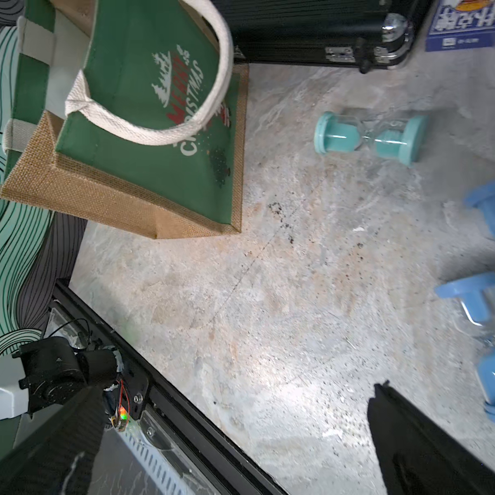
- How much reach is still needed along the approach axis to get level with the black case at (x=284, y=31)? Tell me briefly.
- Around 34.9 cm to go.
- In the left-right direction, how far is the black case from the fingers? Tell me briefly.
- 6.4 cm right, more or less.
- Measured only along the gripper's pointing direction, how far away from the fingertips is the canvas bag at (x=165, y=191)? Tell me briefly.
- The canvas bag: 23.3 cm.
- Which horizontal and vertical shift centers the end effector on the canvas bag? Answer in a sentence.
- You'd go 7.1 cm left and 0.1 cm up.
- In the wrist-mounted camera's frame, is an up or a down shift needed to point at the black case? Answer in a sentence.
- That's a move up.
